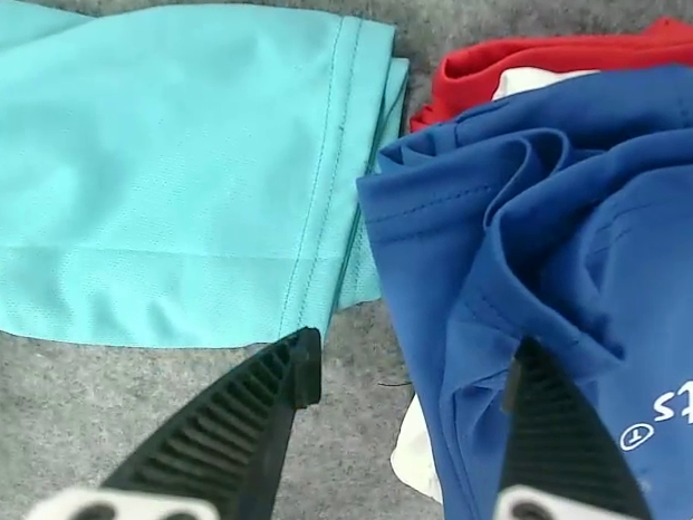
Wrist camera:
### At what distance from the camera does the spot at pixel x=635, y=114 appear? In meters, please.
0.119 m

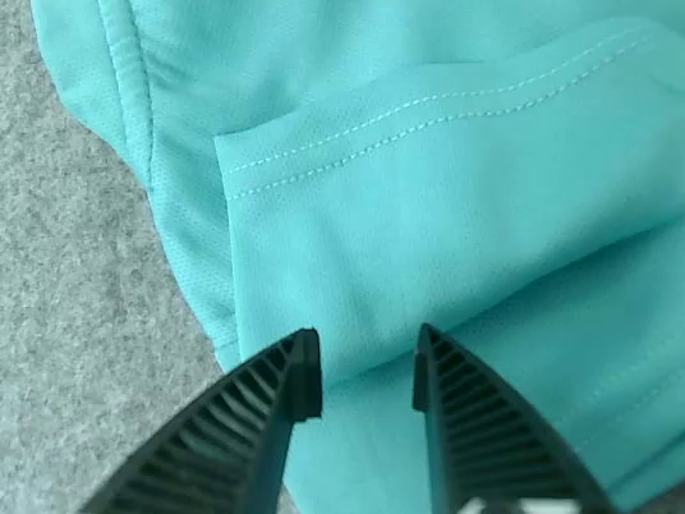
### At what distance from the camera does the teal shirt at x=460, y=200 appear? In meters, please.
0.136 m

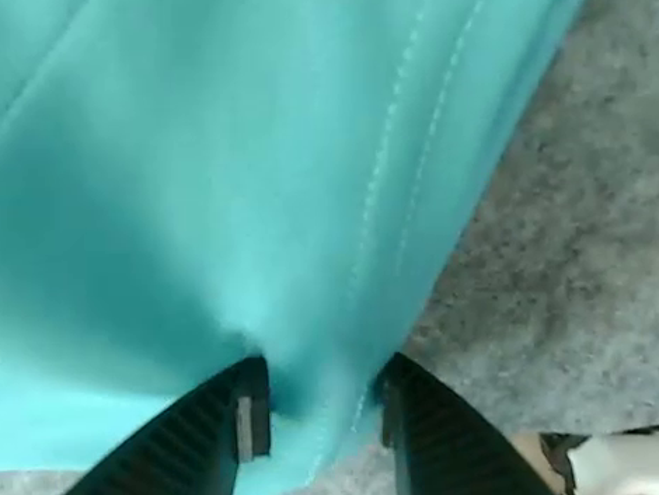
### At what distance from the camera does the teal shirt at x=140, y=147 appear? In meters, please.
0.102 m

